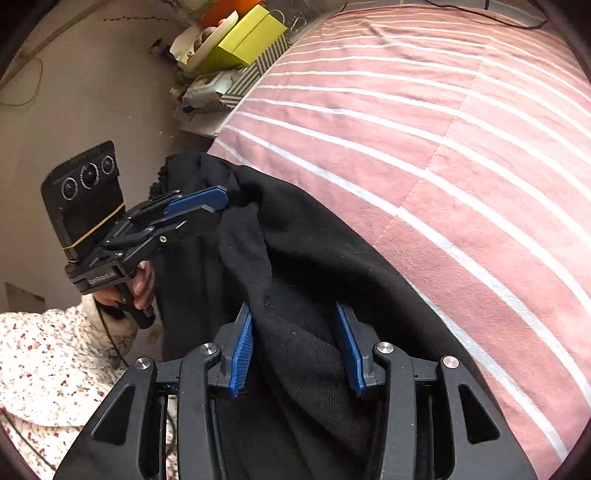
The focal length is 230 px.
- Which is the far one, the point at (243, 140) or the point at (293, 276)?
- The point at (243, 140).
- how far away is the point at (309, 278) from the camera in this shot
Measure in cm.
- Around 12.4 centimetres.
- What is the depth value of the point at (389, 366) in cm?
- Around 6.6 centimetres.
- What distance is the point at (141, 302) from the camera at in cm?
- Around 19.1 centimetres.
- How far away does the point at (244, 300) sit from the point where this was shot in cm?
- Around 11.6 centimetres.
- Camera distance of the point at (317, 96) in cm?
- Around 20.8 centimetres.
